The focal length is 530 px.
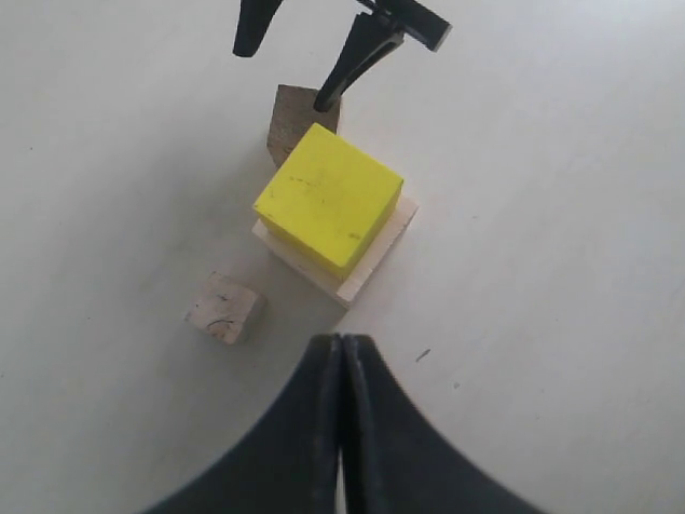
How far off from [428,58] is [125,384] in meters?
0.355

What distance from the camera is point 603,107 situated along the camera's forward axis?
1.432ft

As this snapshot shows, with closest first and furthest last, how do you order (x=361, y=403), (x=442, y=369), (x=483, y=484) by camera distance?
(x=483, y=484) → (x=361, y=403) → (x=442, y=369)

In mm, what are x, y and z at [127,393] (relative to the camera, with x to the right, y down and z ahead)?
(-160, 101, 403)

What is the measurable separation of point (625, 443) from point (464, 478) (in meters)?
0.392

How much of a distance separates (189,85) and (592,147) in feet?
1.102

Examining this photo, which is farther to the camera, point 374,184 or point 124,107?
point 124,107

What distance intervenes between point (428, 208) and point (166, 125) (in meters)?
0.226

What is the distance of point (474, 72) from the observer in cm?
44.2

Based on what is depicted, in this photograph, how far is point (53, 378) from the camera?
0.405m

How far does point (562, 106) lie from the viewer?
0.437 m

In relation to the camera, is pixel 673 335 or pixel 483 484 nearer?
pixel 483 484

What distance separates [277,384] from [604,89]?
35.6cm

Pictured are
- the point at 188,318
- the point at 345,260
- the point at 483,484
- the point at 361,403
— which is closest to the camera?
the point at 483,484

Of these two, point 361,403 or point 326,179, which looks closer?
point 361,403

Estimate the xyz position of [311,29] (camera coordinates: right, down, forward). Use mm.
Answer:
(-27, -195, 449)

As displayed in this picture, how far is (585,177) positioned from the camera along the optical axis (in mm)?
427

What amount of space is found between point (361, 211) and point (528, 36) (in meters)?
0.276

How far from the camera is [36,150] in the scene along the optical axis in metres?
0.434

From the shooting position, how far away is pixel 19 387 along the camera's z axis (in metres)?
0.405

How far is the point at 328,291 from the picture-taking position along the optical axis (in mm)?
356

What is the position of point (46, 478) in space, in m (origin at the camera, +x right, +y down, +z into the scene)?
(-0.214, 0.160, 0.394)

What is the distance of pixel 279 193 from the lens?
0.925ft
